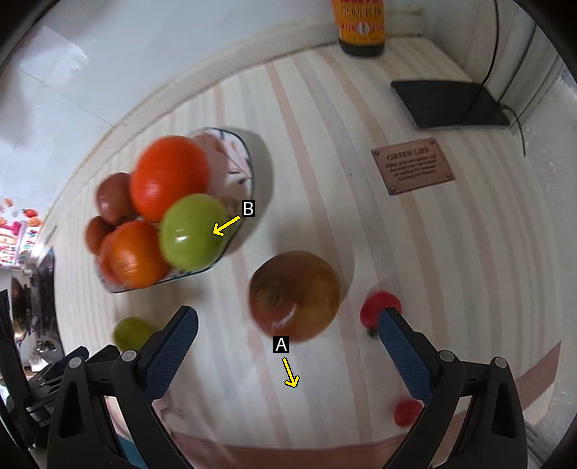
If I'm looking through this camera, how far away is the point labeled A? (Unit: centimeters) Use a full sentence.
From where the picture was taken, the point labeled A is about 17.5 cm away.
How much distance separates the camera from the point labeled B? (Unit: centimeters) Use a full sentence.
From the lens, the point labeled B is about 15.0 cm away.
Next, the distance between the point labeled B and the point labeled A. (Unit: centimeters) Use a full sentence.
Measured point to point, the point labeled B and the point labeled A are 15.1 cm apart.
